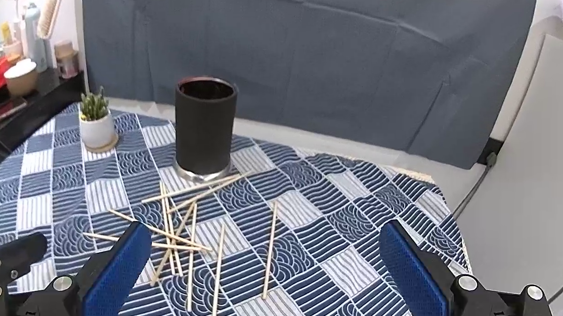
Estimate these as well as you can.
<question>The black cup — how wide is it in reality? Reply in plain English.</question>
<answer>Something like 0.098 m.</answer>
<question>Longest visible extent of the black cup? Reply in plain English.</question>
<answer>Roughly 0.190 m.</answer>
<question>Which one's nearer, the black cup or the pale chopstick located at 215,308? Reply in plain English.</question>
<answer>The nearer one is the pale chopstick.</answer>
